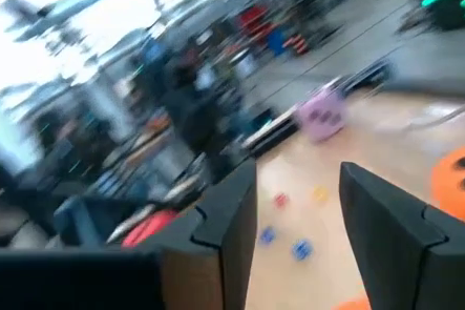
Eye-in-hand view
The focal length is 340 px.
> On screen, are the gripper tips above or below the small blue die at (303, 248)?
above
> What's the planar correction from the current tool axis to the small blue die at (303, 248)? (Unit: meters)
0.028 right, then 0.227 down
